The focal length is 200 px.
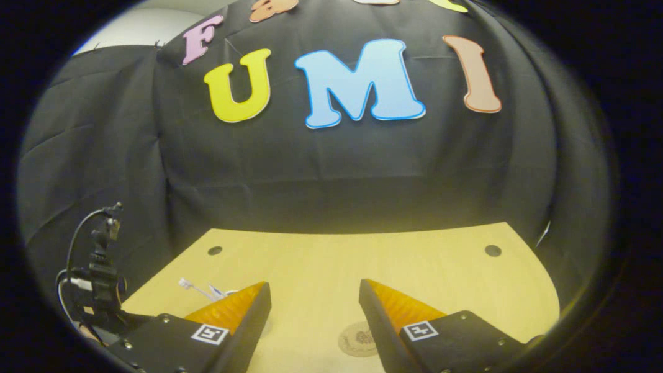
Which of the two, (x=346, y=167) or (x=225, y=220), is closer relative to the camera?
(x=346, y=167)

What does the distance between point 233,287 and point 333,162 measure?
0.504m

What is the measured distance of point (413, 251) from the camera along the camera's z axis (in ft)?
1.569

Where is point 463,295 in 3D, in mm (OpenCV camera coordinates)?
(284, 246, 289)

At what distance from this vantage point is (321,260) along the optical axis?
494mm

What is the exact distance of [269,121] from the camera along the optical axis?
656mm

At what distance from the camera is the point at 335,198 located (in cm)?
66.7

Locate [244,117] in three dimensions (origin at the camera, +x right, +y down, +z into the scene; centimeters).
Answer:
(-32.7, -30.7, 67.6)

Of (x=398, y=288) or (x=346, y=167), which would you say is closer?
(x=398, y=288)

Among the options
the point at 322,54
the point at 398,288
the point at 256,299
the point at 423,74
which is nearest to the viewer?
the point at 256,299

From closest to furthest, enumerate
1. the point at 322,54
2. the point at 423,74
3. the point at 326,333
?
the point at 326,333
the point at 423,74
the point at 322,54

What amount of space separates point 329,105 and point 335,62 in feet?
0.561

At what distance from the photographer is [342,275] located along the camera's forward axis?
1.397ft

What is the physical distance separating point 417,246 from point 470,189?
0.869ft

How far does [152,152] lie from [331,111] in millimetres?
909

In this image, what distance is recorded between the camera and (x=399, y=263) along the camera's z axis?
44.2 cm

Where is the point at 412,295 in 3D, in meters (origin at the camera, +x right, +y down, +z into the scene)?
(0.173, 0.248, 0.329)

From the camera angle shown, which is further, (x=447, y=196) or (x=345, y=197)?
(x=345, y=197)

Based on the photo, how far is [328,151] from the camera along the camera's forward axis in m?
0.627

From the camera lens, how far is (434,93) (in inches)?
17.86

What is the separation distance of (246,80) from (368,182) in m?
0.628

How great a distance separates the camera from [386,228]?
64.0 centimetres

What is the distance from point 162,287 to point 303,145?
69.5 centimetres
